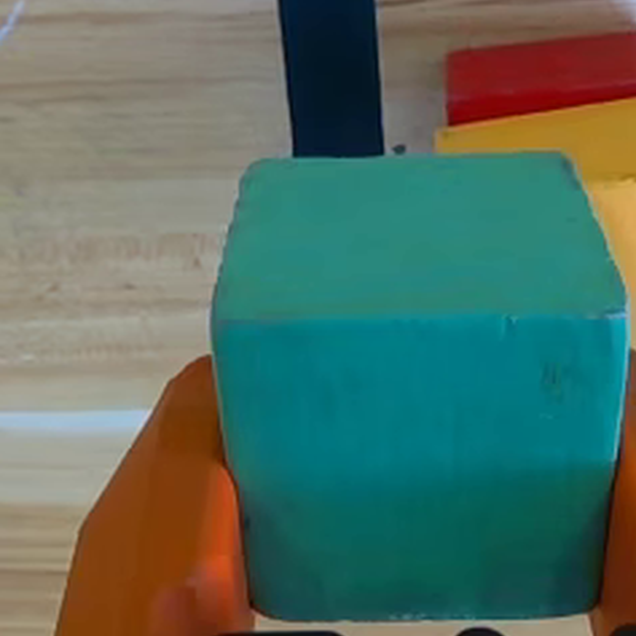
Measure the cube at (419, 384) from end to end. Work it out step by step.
True size ≈ 5.5 cm
Endpoints: (419, 154), (419, 618)
Size in the image = 618 − 154 = 464 px
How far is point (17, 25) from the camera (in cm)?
22.3
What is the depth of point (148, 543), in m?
0.101
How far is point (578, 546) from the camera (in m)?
0.116
